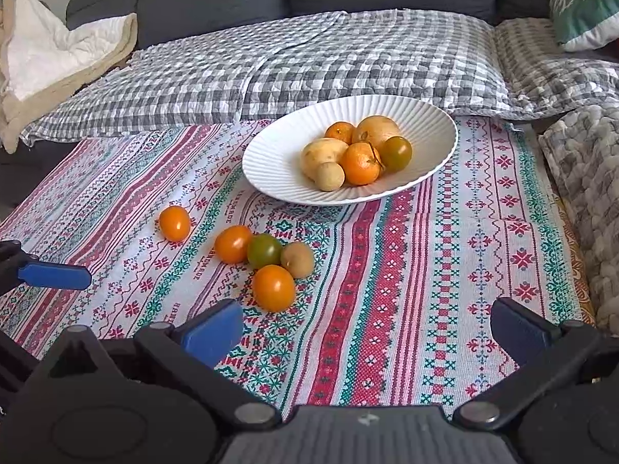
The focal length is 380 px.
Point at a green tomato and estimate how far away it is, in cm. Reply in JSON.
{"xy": [262, 249], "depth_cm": 29.3}
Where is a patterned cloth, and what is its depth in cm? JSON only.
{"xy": [388, 321], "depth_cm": 24.7}
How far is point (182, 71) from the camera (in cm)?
59.5
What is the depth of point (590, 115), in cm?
33.1
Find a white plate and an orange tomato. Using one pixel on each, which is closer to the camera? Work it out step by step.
White plate: pixel (271, 156), depth ≈ 38.8 cm
Orange tomato: pixel (273, 286), depth ≈ 25.3 cm
Compare the depths: 25.3 < 38.8
Answer: orange tomato
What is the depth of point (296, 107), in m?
0.50
